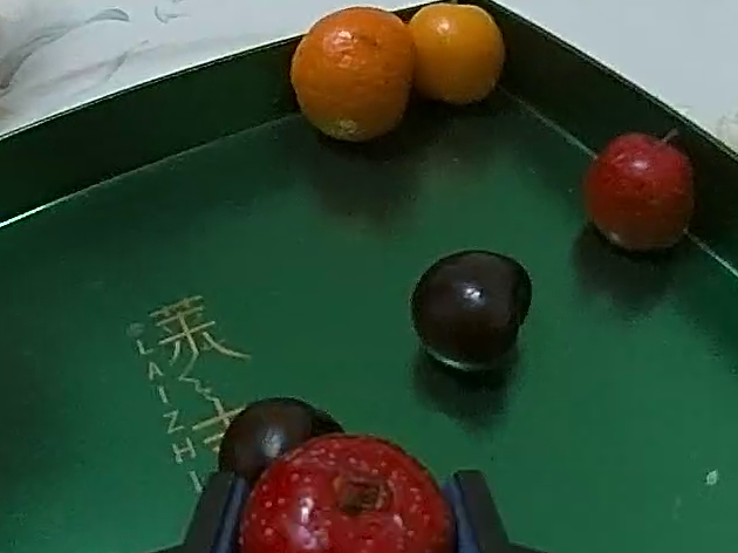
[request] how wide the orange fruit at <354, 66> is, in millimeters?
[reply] 40 mm
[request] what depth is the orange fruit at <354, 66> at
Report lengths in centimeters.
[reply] 21.9 cm
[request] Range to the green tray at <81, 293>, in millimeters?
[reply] 203 mm
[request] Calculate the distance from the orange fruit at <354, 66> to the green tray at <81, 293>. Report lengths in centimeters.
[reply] 10.9 cm
